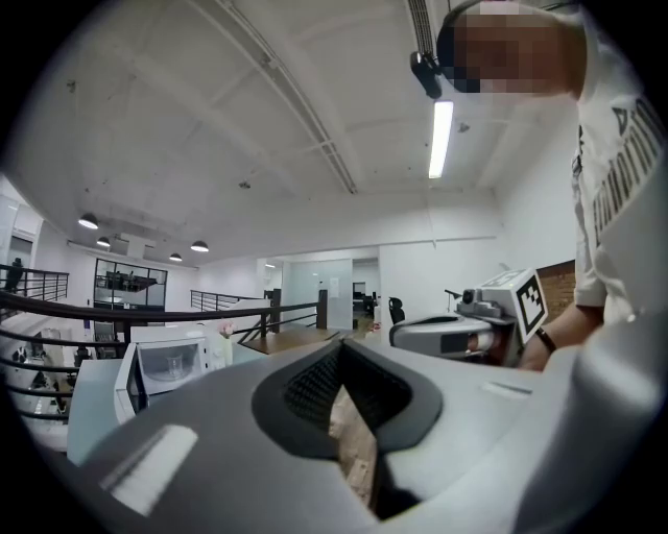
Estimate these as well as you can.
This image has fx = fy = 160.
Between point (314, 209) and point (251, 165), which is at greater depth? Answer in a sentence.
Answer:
Ranking point (314, 209) and point (251, 165) by depth, the farther comes out as point (314, 209).
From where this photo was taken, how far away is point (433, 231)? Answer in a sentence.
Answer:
From the viewpoint of this photo, point (433, 231) is 8.7 feet away.
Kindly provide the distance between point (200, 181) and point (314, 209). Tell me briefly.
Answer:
Straight-line distance, point (200, 181) to point (314, 209): 9.4 feet.
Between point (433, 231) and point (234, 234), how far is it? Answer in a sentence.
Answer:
The vector from point (234, 234) to point (433, 231) has a length of 18.6 feet.
